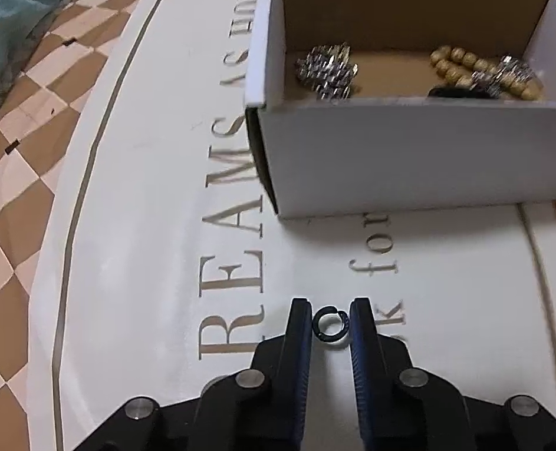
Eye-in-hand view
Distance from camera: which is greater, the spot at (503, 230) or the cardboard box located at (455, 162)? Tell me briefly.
Looks like the spot at (503, 230).
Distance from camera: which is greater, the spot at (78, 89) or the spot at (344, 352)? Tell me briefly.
Looks like the spot at (78, 89).
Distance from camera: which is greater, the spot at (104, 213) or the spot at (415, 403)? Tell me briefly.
Looks like the spot at (104, 213).
